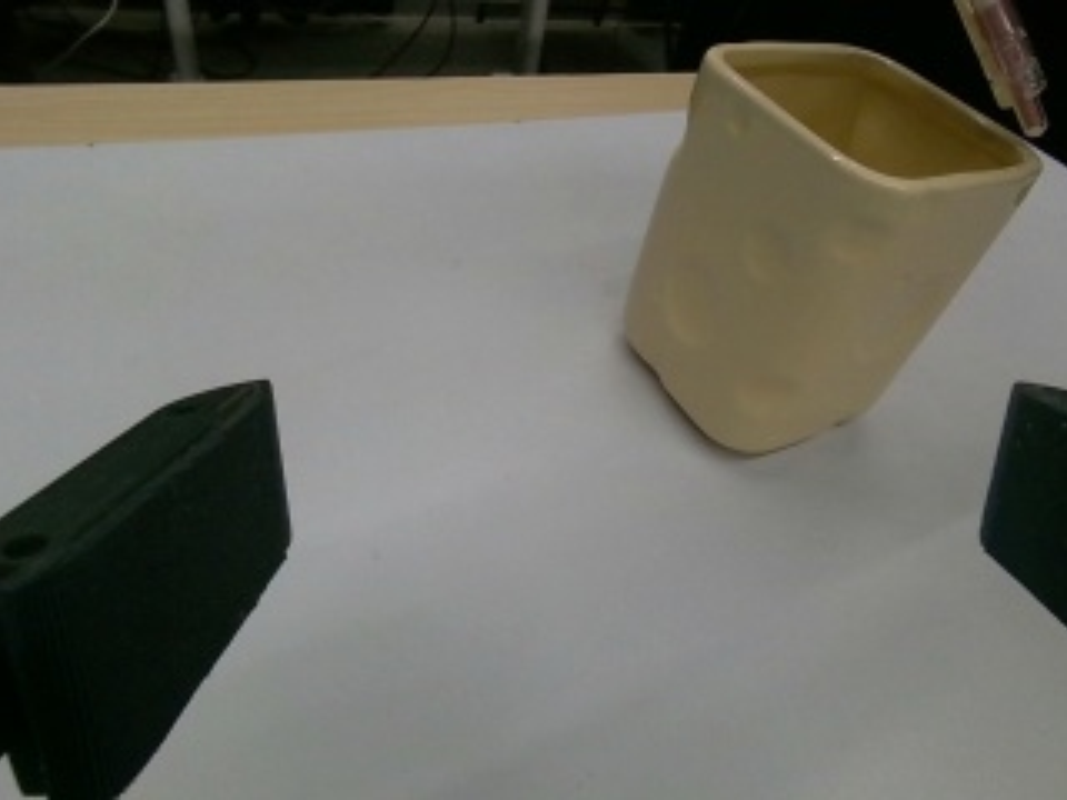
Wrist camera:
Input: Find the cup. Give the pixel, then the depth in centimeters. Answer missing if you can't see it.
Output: (815, 251), 19.3 centimetres
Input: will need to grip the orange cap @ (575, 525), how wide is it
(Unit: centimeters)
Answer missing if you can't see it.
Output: missing
